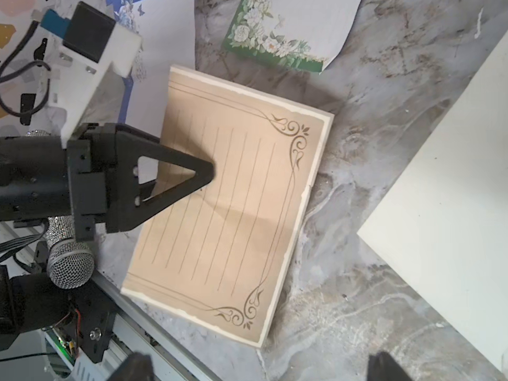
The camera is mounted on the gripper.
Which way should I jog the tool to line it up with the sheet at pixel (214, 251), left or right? Left.
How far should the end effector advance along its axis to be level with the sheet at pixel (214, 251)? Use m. About 0.170 m.
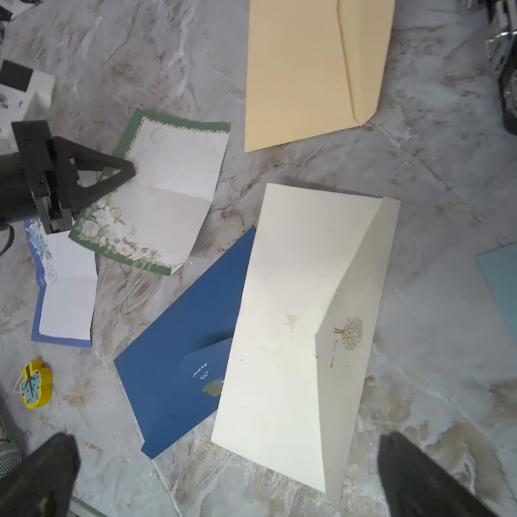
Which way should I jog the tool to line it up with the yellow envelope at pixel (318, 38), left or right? Right.
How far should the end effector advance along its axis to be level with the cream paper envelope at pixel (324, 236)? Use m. About 0.186 m.
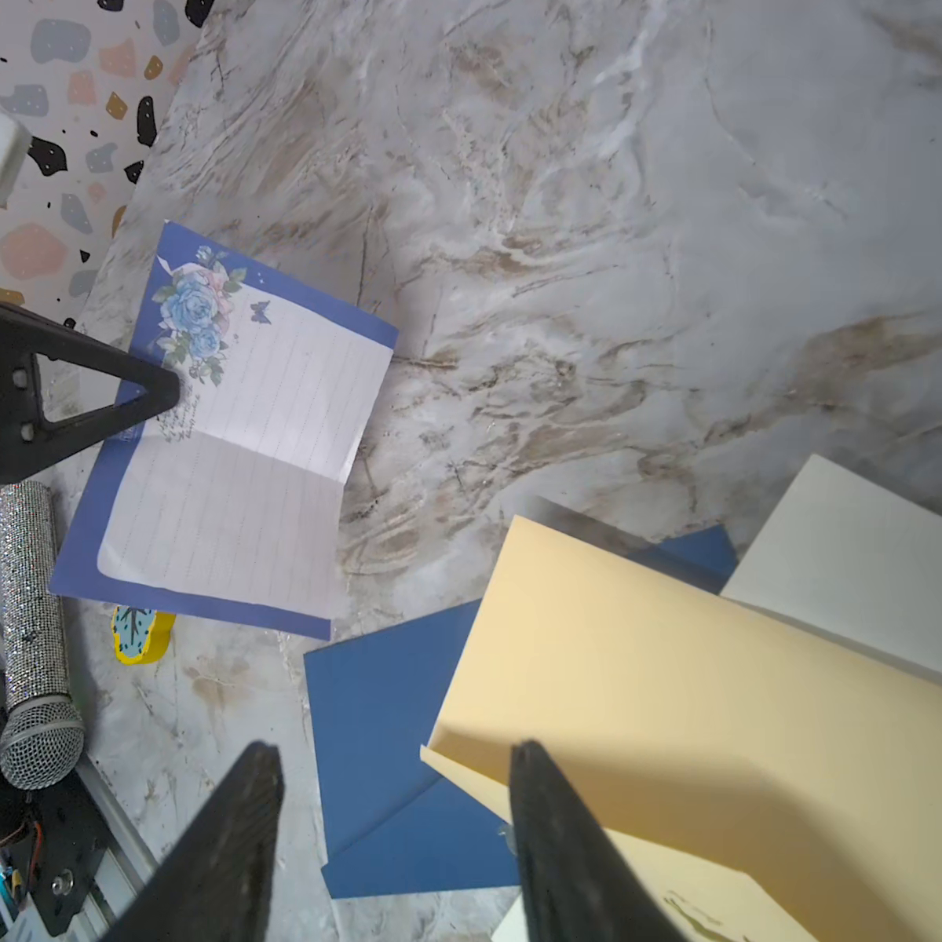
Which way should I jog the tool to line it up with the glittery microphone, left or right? Left.
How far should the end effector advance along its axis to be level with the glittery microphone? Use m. About 0.169 m.
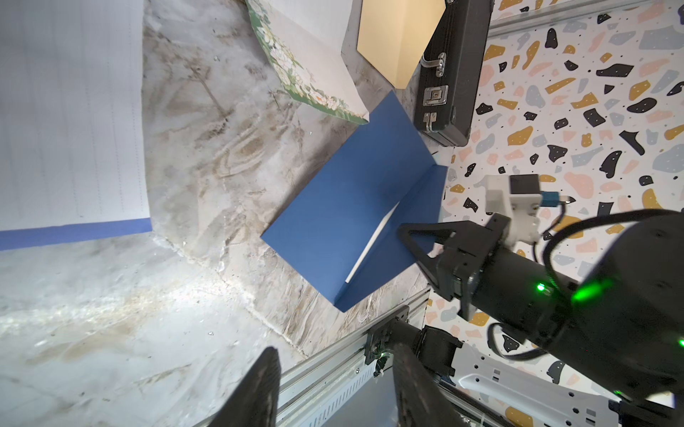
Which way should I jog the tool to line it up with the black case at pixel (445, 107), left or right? Right.
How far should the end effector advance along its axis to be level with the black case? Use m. About 0.385 m.
